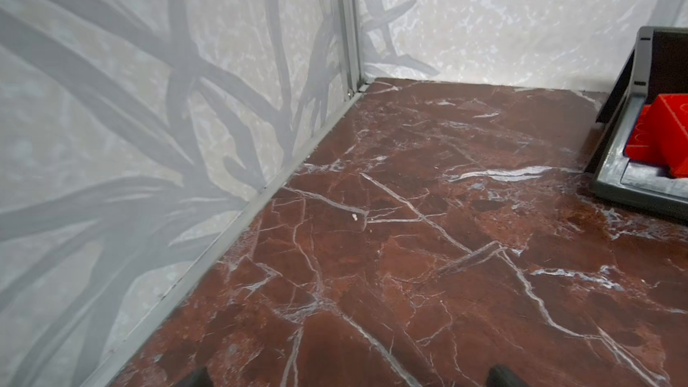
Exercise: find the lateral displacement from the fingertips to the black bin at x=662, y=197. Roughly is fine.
Right: 21 centimetres.
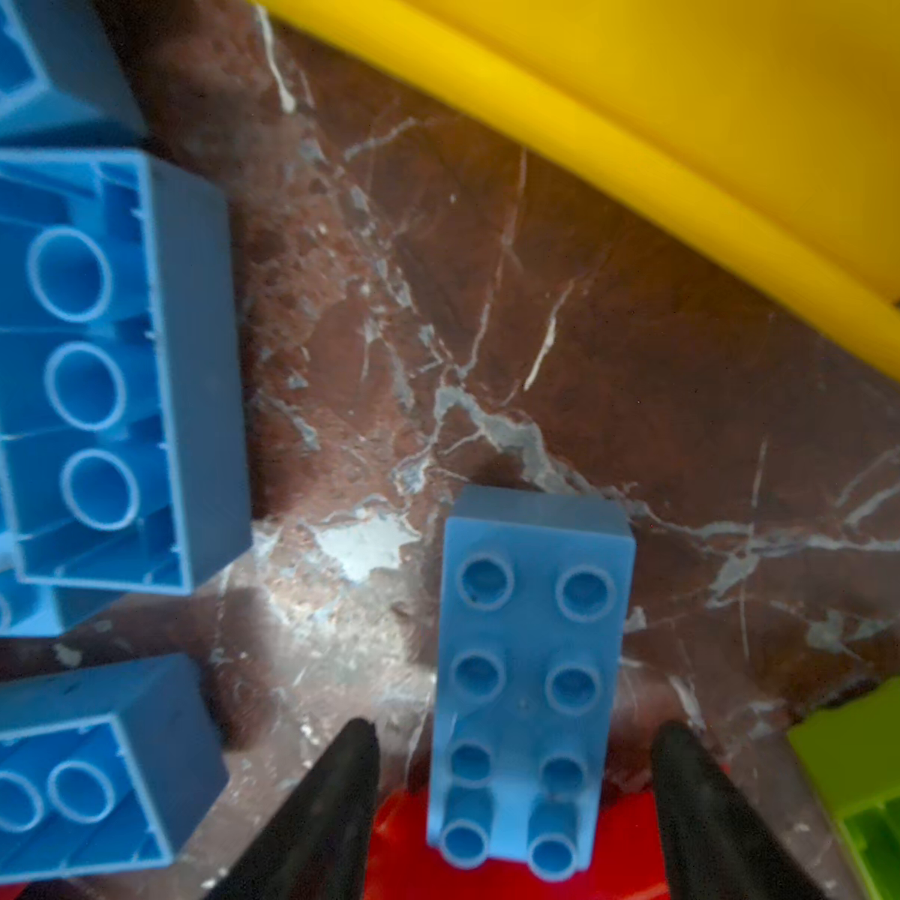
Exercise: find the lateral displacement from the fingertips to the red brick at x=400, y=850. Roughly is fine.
Left: 2 centimetres.
